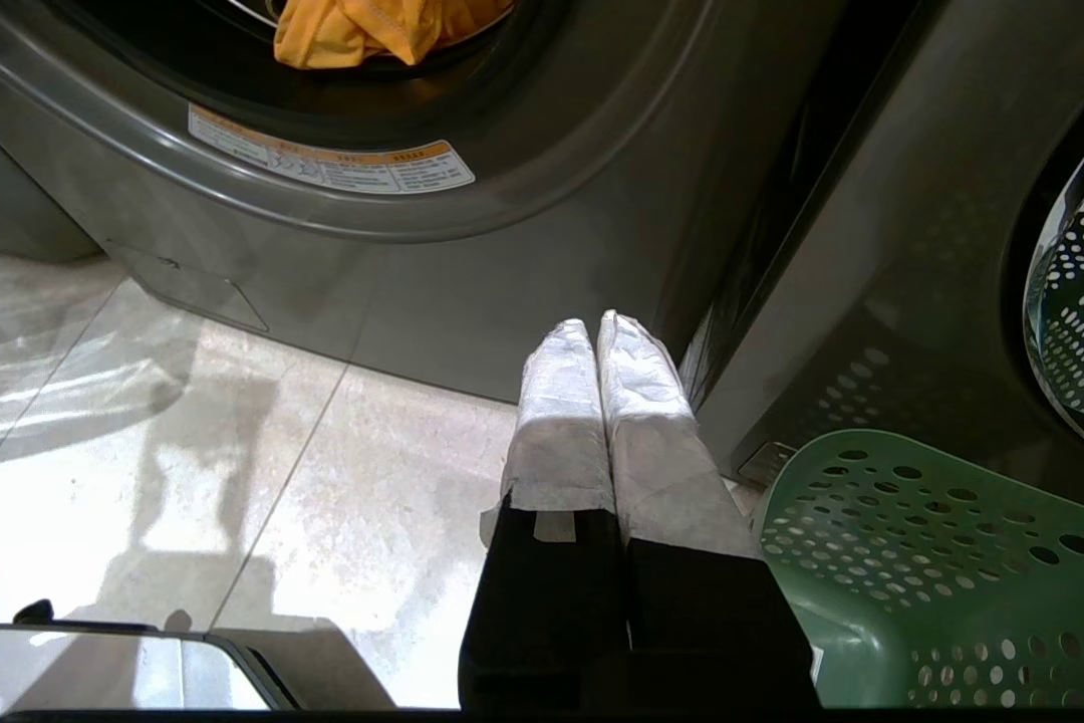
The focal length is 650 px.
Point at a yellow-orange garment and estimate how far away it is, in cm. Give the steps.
Pixel: (334, 31)
Opposite edges: (276, 34), (473, 34)
Span in the image = 473 - 276 = 197 px
Physical span ≈ 15.1 cm
Distance from the camera = focal length * physical span / span in the image = 650 * 15.1 / 197 = 49.8 cm
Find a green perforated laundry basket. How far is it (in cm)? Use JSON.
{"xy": [977, 593], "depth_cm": 55.3}
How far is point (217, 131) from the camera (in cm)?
51.3
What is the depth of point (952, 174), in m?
0.323
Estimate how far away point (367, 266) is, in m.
0.577
